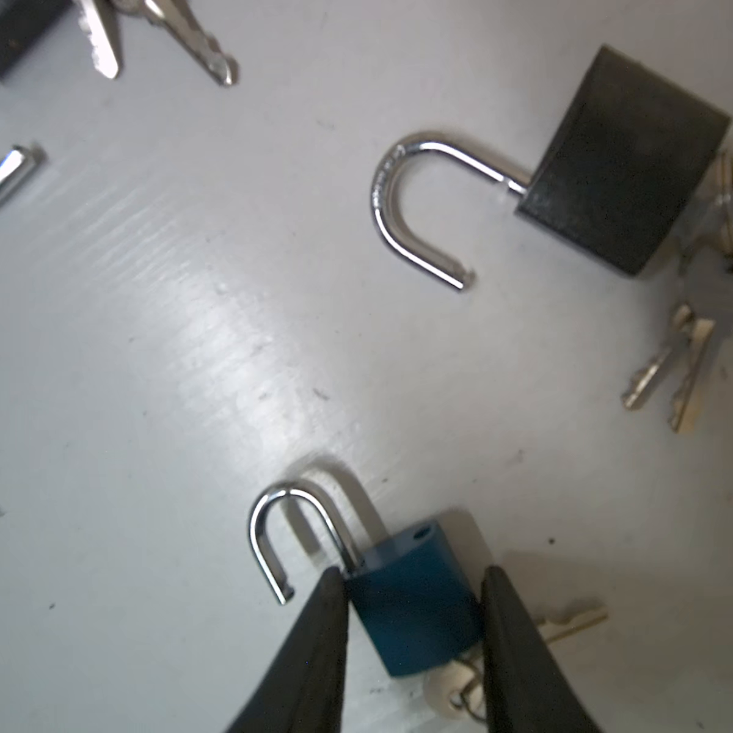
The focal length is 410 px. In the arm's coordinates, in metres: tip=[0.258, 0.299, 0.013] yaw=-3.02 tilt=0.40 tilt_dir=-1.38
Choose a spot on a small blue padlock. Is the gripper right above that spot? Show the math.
Small blue padlock: at (410, 594)
Where the gripper would land: (411, 590)
Gap right in the image ≈ 0.000 m
Gap up in the image ≈ 0.003 m
Image right, in the arm's axes = (cos(yaw), sin(yaw)) = (cos(-3.02), sin(-3.02)) = (-0.993, -0.121)
Image up, in the arm's axes = (-sin(yaw), cos(yaw)) = (0.121, -0.993)
Move = gap right × image right + gap up × image up = 0.000 × (-0.993, -0.121) + 0.003 × (0.121, -0.993) = (0.000, -0.003) m
Goal = tip + move = (0.258, 0.299) + (0.000, -0.003) = (0.258, 0.296) m
Length of the move = √(0.000² + (-0.003)²) = 0.003 m
Lined up (within 0.02 m)? 0.003 < 0.02, so yes
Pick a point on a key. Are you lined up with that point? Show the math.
Key: at (190, 36)
Where the gripper would land: (411, 590)
Gap right in the image ≈ -0.049 m
Gap up in the image ≈ 0.119 m
Image right, in the arm's axes = (cos(yaw), sin(yaw)) = (cos(-3.02), sin(-3.02)) = (-0.993, -0.121)
Image up, in the arm's axes = (-sin(yaw), cos(yaw)) = (0.121, -0.993)
Move = gap right × image right + gap up × image up = -0.049 × (-0.993, -0.121) + 0.119 × (0.121, -0.993) = (0.063, -0.112) m
Goal = tip + move = (0.258, 0.299) + (0.063, -0.112) = (0.321, 0.187) m
Length of the move = √(0.063² + (-0.112)²) = 0.129 m
Lined up (within 0.02 m)? 0.129 ≥ 0.02, so no
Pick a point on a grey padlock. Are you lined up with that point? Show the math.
Grey padlock: at (614, 181)
Where the gripper would land: (411, 590)
Gap right in the image ≈ 0.040 m
Gap up in the image ≈ 0.083 m
Image right, in the arm's axes = (cos(yaw), sin(yaw)) = (cos(-3.02), sin(-3.02)) = (-0.993, -0.121)
Image up, in the arm's axes = (-sin(yaw), cos(yaw)) = (0.121, -0.993)
Move = gap right × image right + gap up × image up = 0.040 × (-0.993, -0.121) + 0.083 × (0.121, -0.993) = (-0.030, -0.087) m
Goal = tip + move = (0.258, 0.299) + (-0.030, -0.087) = (0.228, 0.212) m
Length of the move = √((-0.030)² + (-0.087)²) = 0.092 m
Lined up (within 0.02 m)? 0.092 ≥ 0.02, so no
